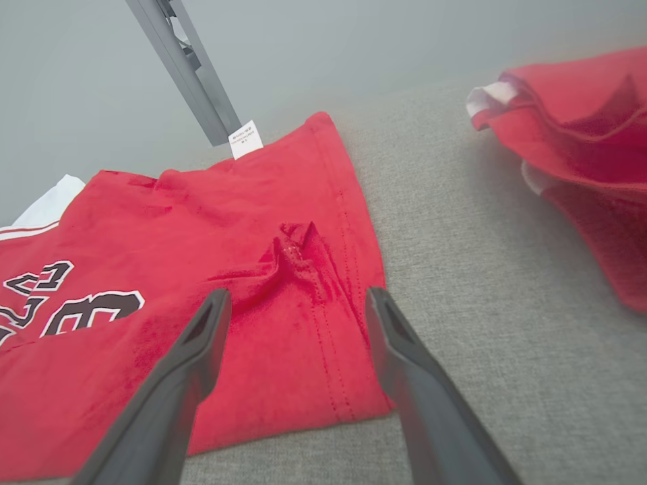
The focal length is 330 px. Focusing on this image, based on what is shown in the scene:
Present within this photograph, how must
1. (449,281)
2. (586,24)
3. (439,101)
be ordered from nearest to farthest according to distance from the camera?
1. (449,281)
2. (439,101)
3. (586,24)

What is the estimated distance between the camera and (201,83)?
55.7 centimetres

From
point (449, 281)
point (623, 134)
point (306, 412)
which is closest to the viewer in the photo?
point (623, 134)

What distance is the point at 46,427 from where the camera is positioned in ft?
0.459

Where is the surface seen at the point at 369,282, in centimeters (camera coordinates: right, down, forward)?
(2.0, 1.8, 15.1)

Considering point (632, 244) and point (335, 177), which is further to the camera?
point (335, 177)

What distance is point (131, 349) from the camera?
0.479ft

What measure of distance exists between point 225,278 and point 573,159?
0.144 meters

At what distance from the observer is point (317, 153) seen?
24.0cm

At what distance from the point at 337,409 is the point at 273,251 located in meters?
0.075

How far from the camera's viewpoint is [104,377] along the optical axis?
0.468ft

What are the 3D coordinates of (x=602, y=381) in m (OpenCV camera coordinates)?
(0.087, 0.044, 0.108)

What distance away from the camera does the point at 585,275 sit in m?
0.133

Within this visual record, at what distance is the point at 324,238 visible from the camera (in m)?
0.177

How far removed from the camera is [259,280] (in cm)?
15.2

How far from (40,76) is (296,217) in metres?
0.649

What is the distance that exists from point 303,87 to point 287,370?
53.1 cm

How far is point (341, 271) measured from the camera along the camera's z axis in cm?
16.0

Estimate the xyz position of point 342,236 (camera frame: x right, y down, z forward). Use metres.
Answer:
(0.009, -0.003, 0.175)

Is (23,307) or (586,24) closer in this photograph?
(23,307)

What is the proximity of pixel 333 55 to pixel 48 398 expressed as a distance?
544 mm

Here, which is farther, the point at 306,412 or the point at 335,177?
the point at 335,177

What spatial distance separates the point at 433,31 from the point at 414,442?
22.02 inches
